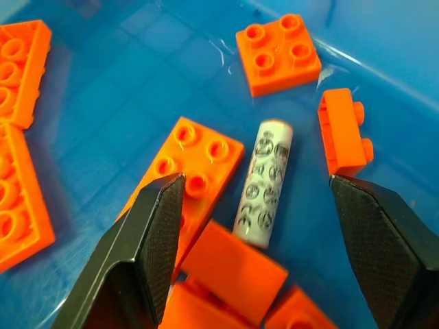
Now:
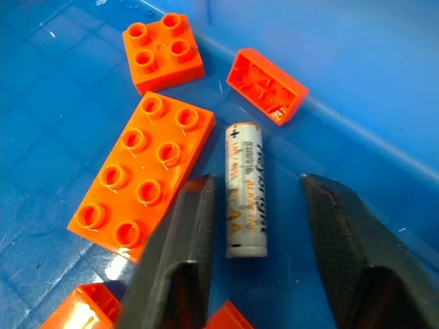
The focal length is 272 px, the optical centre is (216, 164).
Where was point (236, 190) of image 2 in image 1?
moved
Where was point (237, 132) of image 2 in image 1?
moved
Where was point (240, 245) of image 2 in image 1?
moved
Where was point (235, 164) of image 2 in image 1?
moved
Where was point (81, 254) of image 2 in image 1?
hidden
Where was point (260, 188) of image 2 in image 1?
moved
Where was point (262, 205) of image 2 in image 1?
moved
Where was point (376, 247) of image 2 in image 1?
on the gripper
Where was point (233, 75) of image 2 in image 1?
moved
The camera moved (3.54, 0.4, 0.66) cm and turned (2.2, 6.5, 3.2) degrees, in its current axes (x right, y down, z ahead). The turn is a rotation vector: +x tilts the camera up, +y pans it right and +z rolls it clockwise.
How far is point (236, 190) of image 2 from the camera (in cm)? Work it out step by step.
Same point in image 1: it moved, so can't triangulate
Depth ≈ 9.7 cm
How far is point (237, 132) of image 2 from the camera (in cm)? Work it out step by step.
Same point in image 1: it moved, so can't triangulate
Depth ≈ 10.4 cm
